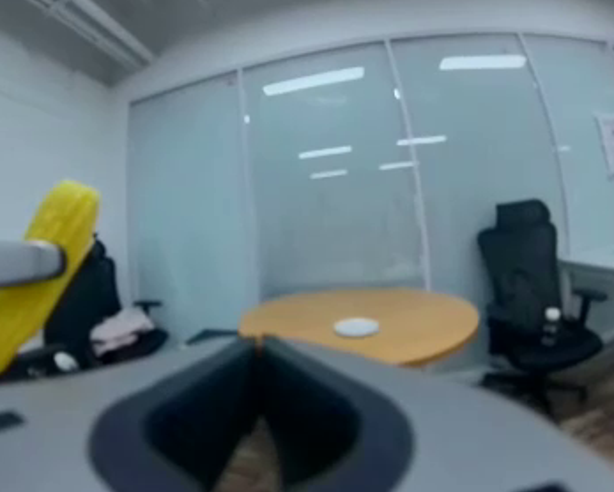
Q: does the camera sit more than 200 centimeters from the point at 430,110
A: Nope
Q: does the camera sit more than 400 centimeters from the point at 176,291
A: Nope
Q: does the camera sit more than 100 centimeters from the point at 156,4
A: Yep
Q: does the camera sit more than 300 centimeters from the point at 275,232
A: Nope
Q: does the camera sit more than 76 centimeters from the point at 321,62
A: Yep
